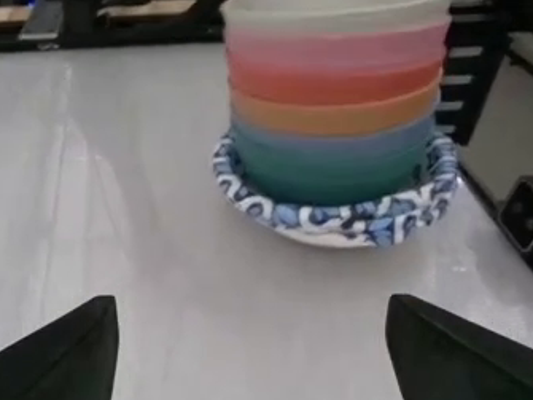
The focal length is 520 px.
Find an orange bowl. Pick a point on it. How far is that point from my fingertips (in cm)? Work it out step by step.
Where the fingertips would meet: at (253, 323), depth ~ 11.0 cm
Orange bowl: at (361, 117), depth ~ 32.7 cm
Ahead = object depth - fingertip depth = 32.7 - 11.0 = 21.7 cm
Right of the fingertips ~ 8.9 cm
Down from the fingertips ~ -9.3 cm
Distance = sqrt(ahead**2 + right**2 + down**2) = sqrt(21.7**2 + 8.9**2 + (-9.3)**2) = 25.2 cm
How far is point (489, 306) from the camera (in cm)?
36.5
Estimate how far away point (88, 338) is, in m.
0.09
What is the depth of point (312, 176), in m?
0.36
